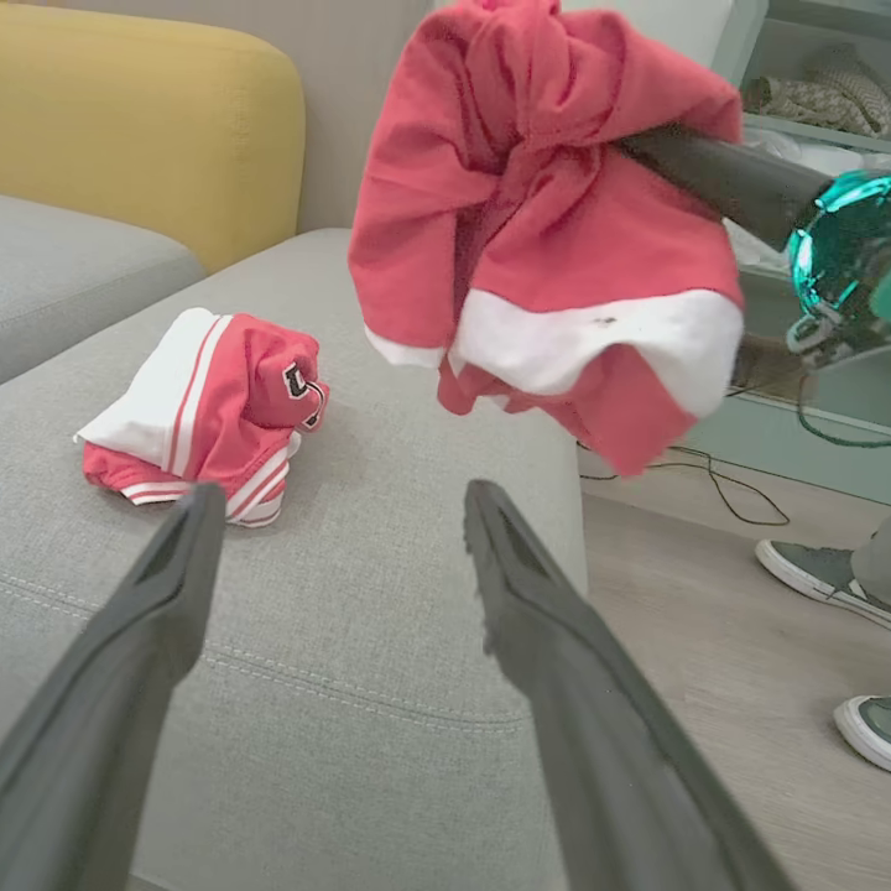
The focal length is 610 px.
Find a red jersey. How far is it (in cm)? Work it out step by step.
Pixel: (215, 408)
Edges: (166, 501), (249, 315)
Size in the image = sqrt((249 - 166)^2 + (501 - 315)^2) = 204 px
Actual size ≈ 13.3 cm
Depth = focal length * actual size / size in the image = 610 * 13.3 / 204 = 39.8 cm
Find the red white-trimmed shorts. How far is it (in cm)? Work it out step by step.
Pixel: (551, 246)
Edges: (360, 189), (737, 267)
Size in the image = sqrt((737 - 360)^2 + (267 - 189)^2) = 385 px
Actual size ≈ 12.2 cm
Depth = focal length * actual size / size in the image = 610 * 12.2 / 385 = 19.3 cm
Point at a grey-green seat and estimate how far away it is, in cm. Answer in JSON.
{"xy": [313, 644], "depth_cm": 35.1}
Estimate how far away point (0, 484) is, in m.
0.416
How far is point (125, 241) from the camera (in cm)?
98.6
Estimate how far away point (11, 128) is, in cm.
114.3
